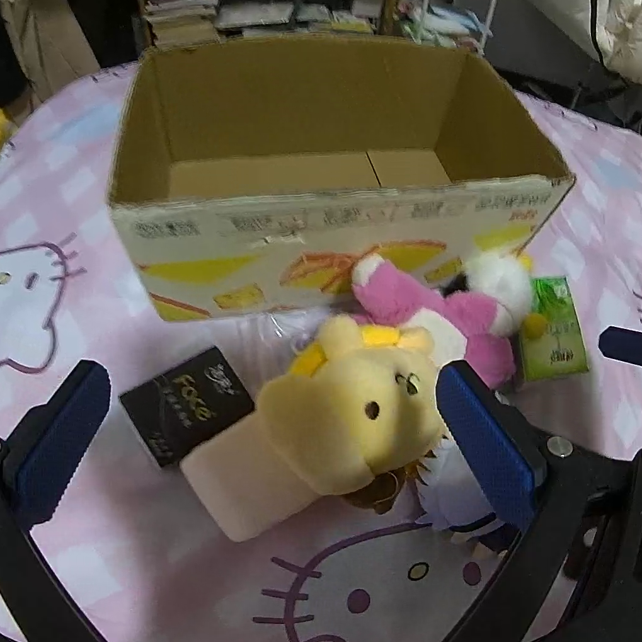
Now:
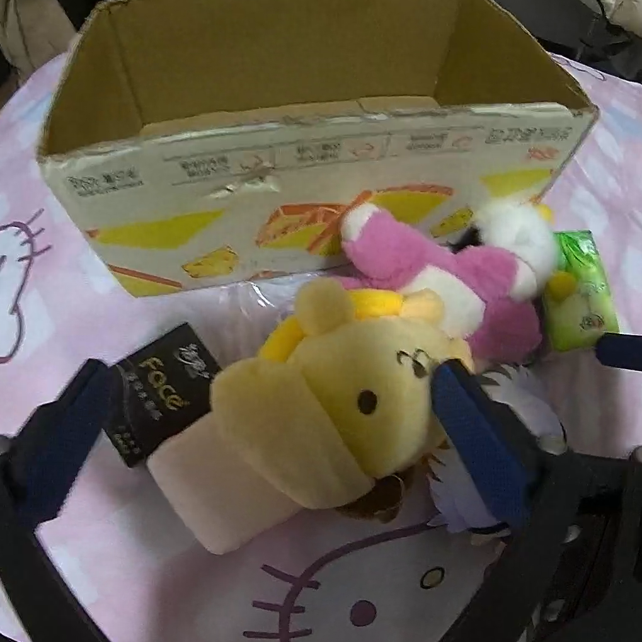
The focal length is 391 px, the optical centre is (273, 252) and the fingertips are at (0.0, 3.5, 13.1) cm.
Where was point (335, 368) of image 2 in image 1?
[350, 384]
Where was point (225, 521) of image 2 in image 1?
[247, 513]
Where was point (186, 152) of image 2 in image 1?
[238, 211]
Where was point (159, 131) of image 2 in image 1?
[193, 175]
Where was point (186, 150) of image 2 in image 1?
[238, 209]
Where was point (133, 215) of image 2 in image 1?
[183, 256]
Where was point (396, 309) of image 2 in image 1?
[394, 340]
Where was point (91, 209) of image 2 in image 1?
[148, 248]
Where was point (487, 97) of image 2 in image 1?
[480, 161]
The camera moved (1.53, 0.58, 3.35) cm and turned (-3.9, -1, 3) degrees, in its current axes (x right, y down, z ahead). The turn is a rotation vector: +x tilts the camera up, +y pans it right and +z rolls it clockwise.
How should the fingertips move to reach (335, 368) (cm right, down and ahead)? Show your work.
In image 1: (350, 384)
Lens distortion: too large to triangulate
Estimated depth ≈ 9.8 cm
Right of the camera ≈ 1.6 cm
Down from the camera ≈ 3.1 cm
From the fingertips = (right, down, depth) − fingertips = (1.6, 3.1, 9.8) − (0.0, 3.5, 13.1) = (1.6, -0.4, -3.3) cm
Between the fingers? maybe
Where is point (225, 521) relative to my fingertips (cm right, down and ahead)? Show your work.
In image 1: (247, 513)
Lens distortion: large, but it mostly cancels out here
Without the rotation = (247, 513) rotated by (3.9, 1, -3) degrees = (267, 477)
Shift in y = 477 − 521 = -44 px
Pixels from centre = 477 − 252 = 225 px
Depth = (focal length × move down − pixels from centre × move ahead) ÷ shift = (391 × 0.58 − 225 × 3.35) ÷ (-44) = (226.78 − 753.75) ÷ (-44) = -526.97 ÷ (-44) = 12.0 cm
Right of the camera ≈ -1.8 cm
Down from the camera ≈ 10.1 cm
From the fingertips = (right, down, depth) − fingertips = (-1.8, 10.1, 12.0) − (0.0, 3.5, 13.1) = (-1.8, 6.6, -1.1) cm
Between the fingers? no
